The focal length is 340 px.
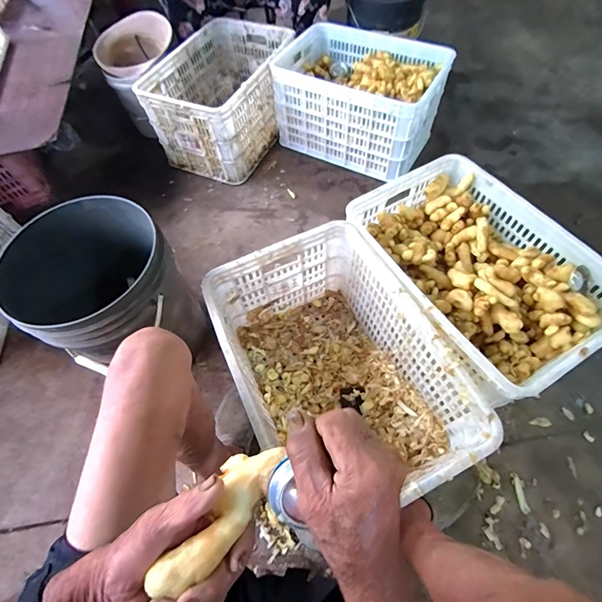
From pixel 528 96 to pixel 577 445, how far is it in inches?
54.88

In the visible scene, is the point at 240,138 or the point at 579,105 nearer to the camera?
the point at 240,138

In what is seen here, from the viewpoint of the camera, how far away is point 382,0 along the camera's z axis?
3.922 feet

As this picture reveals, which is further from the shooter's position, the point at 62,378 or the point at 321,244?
the point at 62,378

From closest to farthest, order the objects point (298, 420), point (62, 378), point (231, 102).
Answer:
point (298, 420), point (62, 378), point (231, 102)

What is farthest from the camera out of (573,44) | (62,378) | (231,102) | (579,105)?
(573,44)

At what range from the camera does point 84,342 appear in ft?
1.991

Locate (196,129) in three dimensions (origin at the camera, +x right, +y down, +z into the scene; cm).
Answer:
(-34.4, -56.3, 110.2)

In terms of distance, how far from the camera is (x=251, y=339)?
91.5 cm

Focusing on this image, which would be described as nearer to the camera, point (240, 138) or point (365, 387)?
point (365, 387)

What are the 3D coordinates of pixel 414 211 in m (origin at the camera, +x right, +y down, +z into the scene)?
(0.296, -0.233, 0.876)

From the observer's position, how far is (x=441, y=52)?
112.1cm

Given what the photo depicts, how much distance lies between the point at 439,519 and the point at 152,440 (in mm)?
571

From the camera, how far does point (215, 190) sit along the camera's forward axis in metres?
1.245

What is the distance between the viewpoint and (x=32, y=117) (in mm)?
1063

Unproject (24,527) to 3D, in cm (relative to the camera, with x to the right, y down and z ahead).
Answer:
(-61.8, 50.6, 75.0)

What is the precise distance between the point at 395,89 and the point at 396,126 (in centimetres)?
18.7

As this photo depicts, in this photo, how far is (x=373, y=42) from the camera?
1.233 metres

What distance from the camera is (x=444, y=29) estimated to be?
1.797 meters

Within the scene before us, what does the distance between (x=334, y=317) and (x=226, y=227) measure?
0.499 metres

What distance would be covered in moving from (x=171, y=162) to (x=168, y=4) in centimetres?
52.2

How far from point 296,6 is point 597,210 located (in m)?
1.301

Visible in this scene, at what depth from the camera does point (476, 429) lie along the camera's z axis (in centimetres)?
58.0
